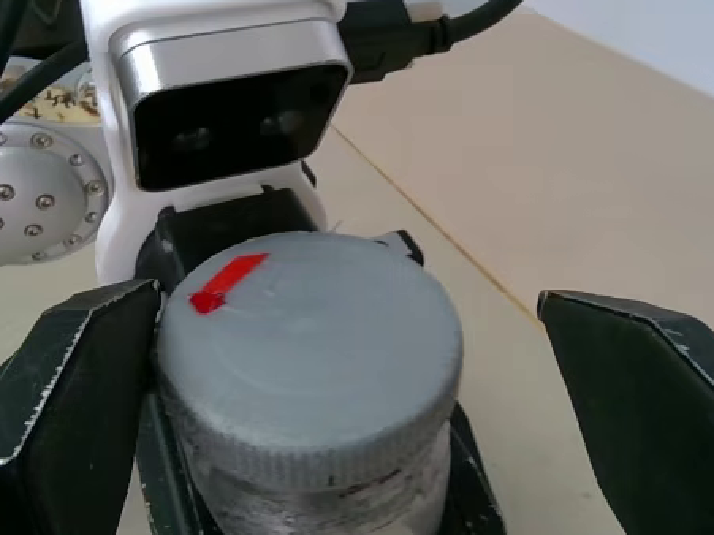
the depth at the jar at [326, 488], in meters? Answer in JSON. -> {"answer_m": 0.083}
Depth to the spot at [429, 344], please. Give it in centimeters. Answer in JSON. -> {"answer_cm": 9.4}
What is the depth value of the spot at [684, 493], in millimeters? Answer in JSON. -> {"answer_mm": 73}
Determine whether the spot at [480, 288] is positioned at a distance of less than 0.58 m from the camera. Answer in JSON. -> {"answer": true}
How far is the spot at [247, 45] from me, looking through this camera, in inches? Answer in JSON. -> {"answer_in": 4.1}
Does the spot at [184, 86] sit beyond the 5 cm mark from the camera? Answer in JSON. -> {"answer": true}
